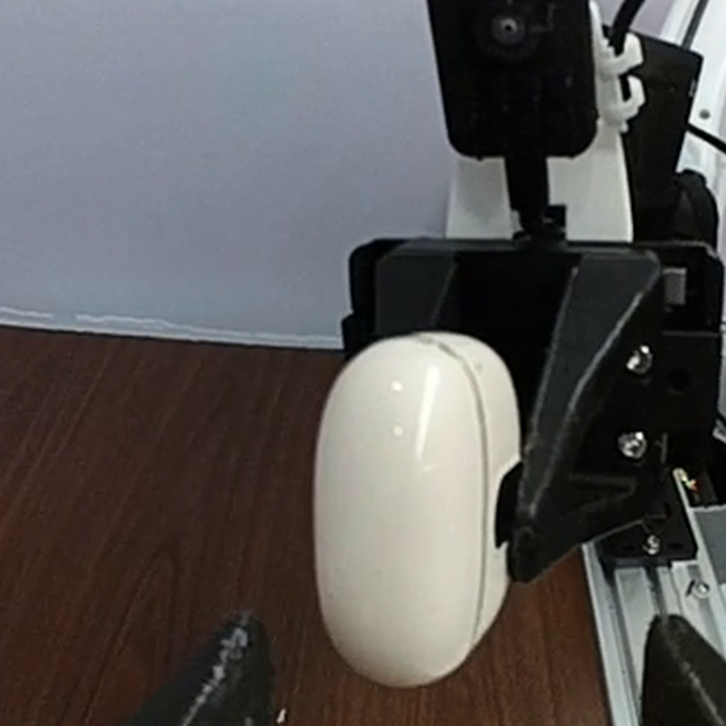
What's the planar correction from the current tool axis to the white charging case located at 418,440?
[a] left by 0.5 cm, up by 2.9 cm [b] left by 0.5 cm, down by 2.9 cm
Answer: [a]
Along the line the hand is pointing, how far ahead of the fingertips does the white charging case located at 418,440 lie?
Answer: 1.2 cm
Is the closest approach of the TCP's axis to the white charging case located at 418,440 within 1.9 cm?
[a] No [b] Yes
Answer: [a]
